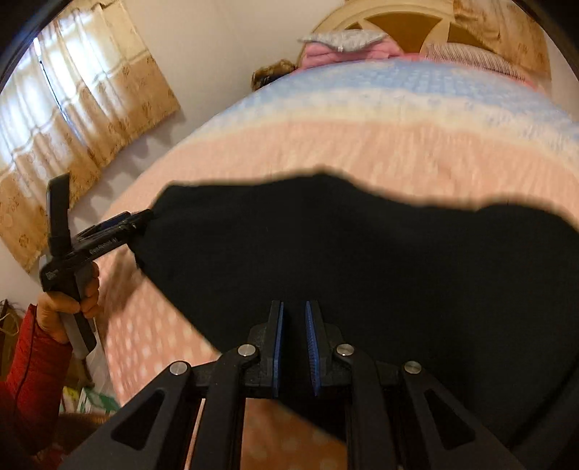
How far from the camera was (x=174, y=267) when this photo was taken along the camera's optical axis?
0.627 ft

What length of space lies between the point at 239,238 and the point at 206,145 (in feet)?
1.24

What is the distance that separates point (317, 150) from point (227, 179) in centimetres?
12.4

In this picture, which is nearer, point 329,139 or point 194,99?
point 329,139

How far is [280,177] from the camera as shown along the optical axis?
23.0cm

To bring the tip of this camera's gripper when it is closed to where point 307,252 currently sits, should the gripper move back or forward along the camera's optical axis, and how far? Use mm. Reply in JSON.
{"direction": "forward", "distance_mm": 29}

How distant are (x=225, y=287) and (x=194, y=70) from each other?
1997 millimetres

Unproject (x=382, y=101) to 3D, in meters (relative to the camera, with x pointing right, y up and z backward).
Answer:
(0.163, 0.271, -0.317)

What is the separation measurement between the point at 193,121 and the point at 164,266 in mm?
1706

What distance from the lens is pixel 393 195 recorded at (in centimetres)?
16.6

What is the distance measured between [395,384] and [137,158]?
1.66 meters

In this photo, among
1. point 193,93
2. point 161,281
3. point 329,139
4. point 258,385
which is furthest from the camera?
point 193,93

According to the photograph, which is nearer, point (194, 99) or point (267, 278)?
point (267, 278)

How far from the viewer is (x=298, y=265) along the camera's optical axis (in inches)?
6.02

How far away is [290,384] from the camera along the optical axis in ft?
0.34

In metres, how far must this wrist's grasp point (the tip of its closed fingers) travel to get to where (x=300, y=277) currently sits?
0.02

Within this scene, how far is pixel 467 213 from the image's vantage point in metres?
0.13

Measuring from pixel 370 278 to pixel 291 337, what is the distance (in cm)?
5.9

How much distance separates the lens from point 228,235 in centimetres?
19.2

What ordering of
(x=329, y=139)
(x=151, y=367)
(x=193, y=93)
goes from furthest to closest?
(x=193, y=93), (x=329, y=139), (x=151, y=367)

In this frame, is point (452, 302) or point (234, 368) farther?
point (452, 302)

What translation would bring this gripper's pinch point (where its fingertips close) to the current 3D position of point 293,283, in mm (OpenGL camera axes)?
(-1, 14, -16)

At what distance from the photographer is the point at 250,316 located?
140 mm

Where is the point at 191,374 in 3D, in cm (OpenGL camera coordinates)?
(-3.6, -4.5, -6.3)

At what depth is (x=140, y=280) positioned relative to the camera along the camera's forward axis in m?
0.21

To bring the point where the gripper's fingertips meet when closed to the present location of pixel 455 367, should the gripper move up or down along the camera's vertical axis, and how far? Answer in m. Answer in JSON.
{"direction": "down", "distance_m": 0.026}

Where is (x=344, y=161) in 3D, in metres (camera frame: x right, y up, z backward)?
(0.054, 0.093, -0.219)
